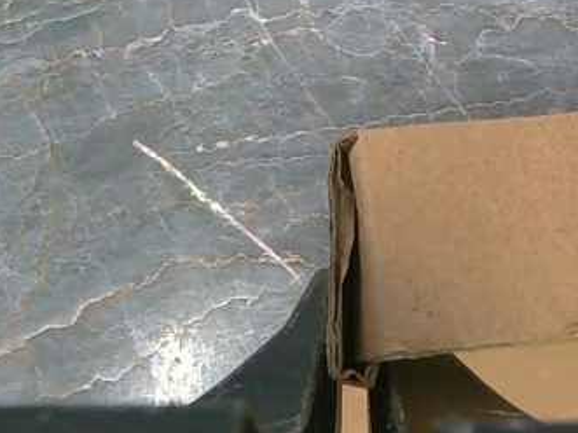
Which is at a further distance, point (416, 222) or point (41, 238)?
point (41, 238)

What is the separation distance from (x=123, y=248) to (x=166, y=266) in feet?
0.049

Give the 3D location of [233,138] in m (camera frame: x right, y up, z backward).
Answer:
(-0.018, 0.025, -0.225)

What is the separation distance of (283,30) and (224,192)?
5.8 centimetres

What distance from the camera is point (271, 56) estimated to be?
0.229m

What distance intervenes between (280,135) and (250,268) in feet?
0.144

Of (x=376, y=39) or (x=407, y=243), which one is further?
(x=376, y=39)

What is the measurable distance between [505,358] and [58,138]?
6.18 inches

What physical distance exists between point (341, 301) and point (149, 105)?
15.8 cm

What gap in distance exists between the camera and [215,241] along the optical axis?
0.725 feet

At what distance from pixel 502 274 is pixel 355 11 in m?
0.168

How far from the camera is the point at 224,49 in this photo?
0.230m

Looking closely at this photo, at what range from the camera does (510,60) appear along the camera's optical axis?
0.224m

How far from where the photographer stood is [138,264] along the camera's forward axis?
0.726ft

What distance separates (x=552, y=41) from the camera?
0.736 feet

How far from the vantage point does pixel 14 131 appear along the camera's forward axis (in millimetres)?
230

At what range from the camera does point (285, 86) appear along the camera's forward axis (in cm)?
22.7

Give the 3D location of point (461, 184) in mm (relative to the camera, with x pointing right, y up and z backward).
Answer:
(22, 4, -84)

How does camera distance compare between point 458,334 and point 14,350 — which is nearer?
point 458,334

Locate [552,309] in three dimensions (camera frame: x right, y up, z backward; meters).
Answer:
(0.031, -0.011, -0.079)

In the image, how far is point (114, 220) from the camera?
0.224m
